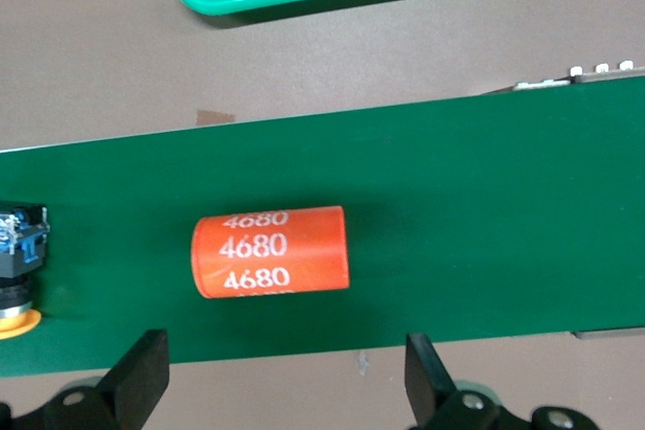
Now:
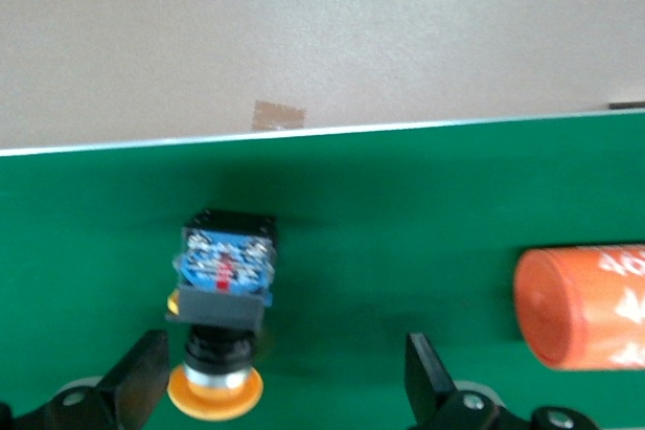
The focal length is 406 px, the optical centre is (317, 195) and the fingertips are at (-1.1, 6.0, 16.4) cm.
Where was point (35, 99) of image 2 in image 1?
[35, 117]
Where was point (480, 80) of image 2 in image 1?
[366, 84]
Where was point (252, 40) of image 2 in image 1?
[192, 65]
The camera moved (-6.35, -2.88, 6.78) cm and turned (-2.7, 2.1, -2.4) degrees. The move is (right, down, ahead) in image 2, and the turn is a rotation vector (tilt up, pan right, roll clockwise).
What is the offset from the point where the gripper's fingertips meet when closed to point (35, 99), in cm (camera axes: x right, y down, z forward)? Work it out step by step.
In image 1: (35, 117)
Lens distortion: small
With the camera's turn undone = (35, 117) rotated by (2.7, -2.1, 2.4) degrees = (13, 82)
Parallax in x = 13 - 35 = -22 px
Pixels from centre = 13 - 317 = -304 px
Depth = (focal length * move right - pixels from centre * move ahead) / parallax = (406 * (-6.35) - (-304) * 6.78) / (-22) = (-2578.1 - (-2061.12)) / (-22) = -516.98 / (-22) = 23.5 cm
Right of the camera ~ -16.5 cm
Down from the camera ~ -5.6 cm
Offset = (right, down, depth) - fingertips = (-16.5, -5.6, 23.5) - (-1.1, 6.0, 16.4) = (-15.4, -11.6, 7.1) cm
Between the fingers? no
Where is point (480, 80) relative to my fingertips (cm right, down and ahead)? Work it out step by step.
In image 1: (366, 84)
Lens distortion: small
With the camera's turn undone = (366, 84) rotated by (2.7, -2.1, 2.4) degrees = (357, 66)
Parallax in x = 357 - 480 = -123 px
Pixels from centre = 357 - 317 = 40 px
Depth = (focal length * move right - pixels from centre * move ahead) / parallax = (406 * (-6.35) - 40 * 6.78) / (-123) = (-2578.1 - 271.2) / (-123) = -2849.3 / (-123) = 23.2 cm
Right of the camera = (x - centre x) * depth / focal length = (480 - 317) * 23.2 / 406 = 9.3 cm
Down from the camera = (y - centre y) * depth / focal length = (80 - 195) * 23.2 / 406 = -6.6 cm
Offset = (right, down, depth) - fingertips = (9.3, -6.6, 23.2) - (-1.1, 6.0, 16.4) = (10.4, -12.6, 6.8) cm
Between the fingers? no
